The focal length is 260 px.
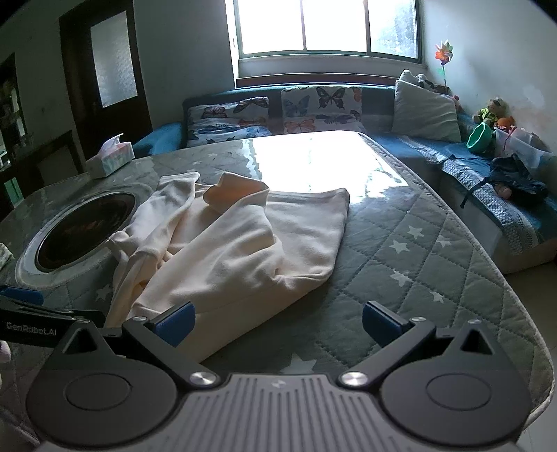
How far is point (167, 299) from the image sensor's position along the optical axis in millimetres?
177

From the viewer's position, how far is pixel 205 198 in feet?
1.12

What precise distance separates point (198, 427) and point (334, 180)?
0.40m

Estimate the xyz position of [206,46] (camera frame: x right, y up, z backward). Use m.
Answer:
(-0.561, 1.524, -1.552)

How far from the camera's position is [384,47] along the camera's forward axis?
2092 millimetres

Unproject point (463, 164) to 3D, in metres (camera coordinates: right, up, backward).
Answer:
(1.105, 0.448, -1.196)

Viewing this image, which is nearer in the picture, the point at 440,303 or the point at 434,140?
the point at 440,303

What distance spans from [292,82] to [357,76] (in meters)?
0.61

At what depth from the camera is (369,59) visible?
82.82 inches

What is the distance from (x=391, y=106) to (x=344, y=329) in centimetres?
210.7

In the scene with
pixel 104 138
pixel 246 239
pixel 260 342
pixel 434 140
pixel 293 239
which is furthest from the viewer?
pixel 104 138

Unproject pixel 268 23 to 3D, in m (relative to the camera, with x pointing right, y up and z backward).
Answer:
(-0.091, 2.245, -1.973)

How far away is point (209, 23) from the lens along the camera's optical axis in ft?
4.69

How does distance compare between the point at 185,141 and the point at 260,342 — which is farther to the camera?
the point at 185,141

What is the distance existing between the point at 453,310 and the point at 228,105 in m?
1.90

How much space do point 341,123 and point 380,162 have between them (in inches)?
57.05

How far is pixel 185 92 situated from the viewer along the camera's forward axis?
5.770 feet

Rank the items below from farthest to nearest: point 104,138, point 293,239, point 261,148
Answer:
1. point 104,138
2. point 261,148
3. point 293,239

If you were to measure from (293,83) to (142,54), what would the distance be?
1321mm

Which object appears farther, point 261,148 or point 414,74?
point 414,74

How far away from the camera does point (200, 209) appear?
34.9 centimetres

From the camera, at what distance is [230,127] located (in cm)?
166.2

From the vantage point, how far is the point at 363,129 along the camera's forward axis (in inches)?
67.28
